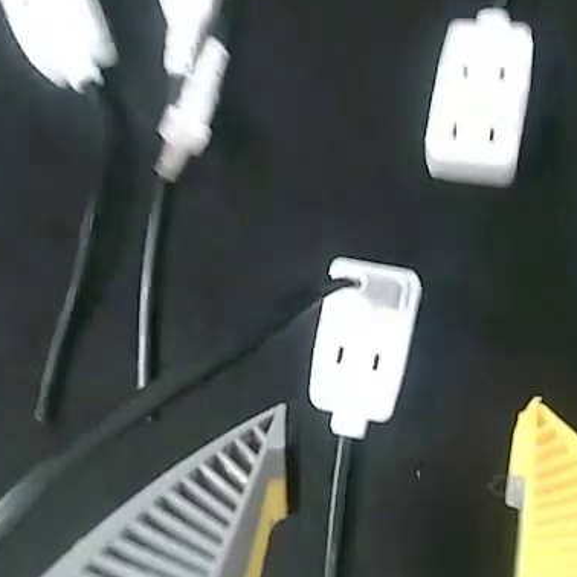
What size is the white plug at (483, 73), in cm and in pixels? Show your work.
Actual size ≈ 5.2 cm
Opposite edges: (466, 181), (494, 10)
Size in pixels = sqrt((494 - 466)^2 + (181 - 10)^2) = 173 px
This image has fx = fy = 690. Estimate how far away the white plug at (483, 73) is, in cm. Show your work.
Depth = focal length * actual size / size in pixels = 690 * 5.2 / 173 = 20.7 cm
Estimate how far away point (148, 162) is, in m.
0.245
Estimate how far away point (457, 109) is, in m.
0.212
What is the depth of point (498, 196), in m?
0.228
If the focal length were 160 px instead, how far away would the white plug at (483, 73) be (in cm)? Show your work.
Depth = focal length * actual size / size in pixels = 160 * 5.2 / 173 = 4.8 cm
